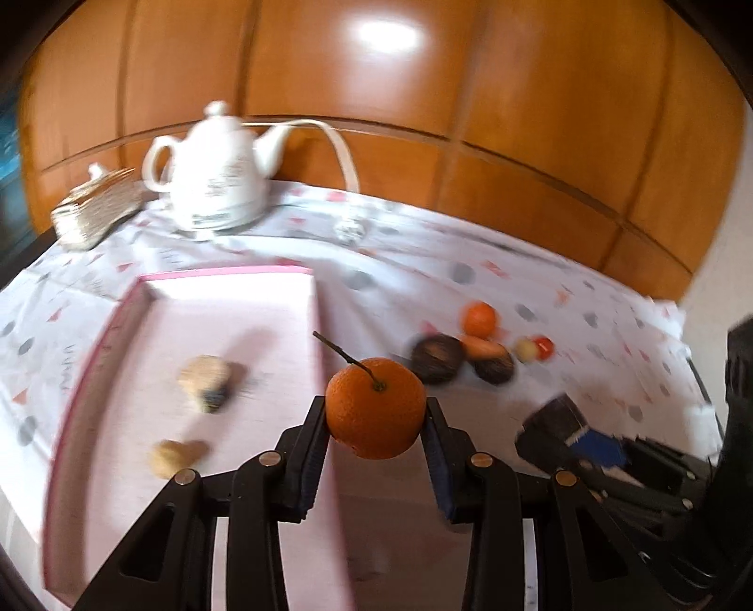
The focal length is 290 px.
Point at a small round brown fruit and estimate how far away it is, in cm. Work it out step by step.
Location: (437, 357)
Endpoints: (437, 333), (437, 384)
Span in pixels = 384 - 333 = 51 px
Physical span ≈ 4.1 cm
Distance from the camera = focal length × physical span / span in pixels = 290 × 4.1 / 51 = 23.3 cm
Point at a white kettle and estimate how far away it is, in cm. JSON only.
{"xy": [218, 187], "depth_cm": 30.3}
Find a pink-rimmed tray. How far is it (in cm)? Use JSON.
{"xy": [252, 317], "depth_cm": 24.4}
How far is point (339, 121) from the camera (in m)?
0.38
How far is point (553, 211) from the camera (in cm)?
42.3
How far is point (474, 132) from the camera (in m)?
0.37
